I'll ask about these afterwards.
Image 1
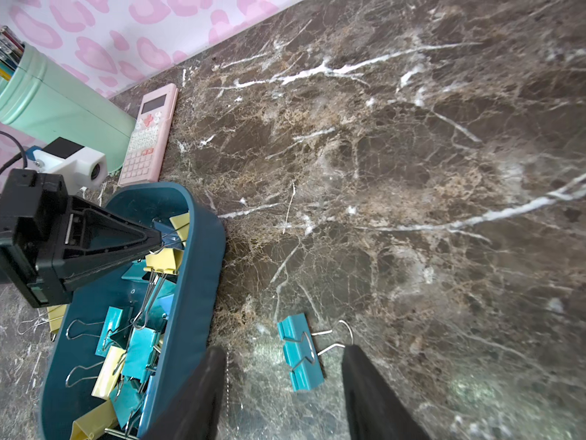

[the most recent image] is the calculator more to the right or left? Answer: left
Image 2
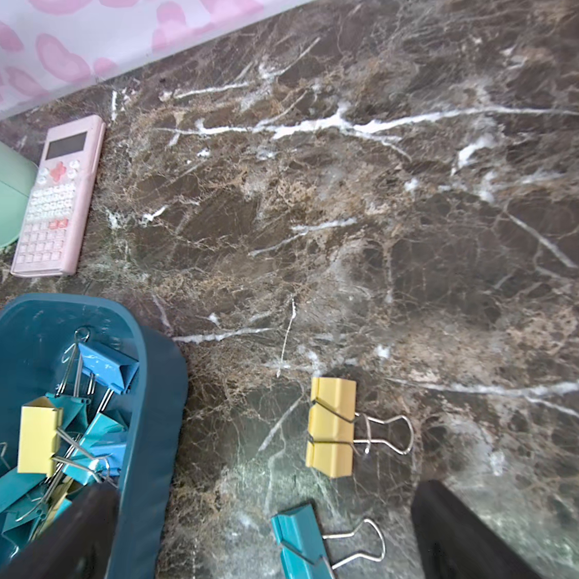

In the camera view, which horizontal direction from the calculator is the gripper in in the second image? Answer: right
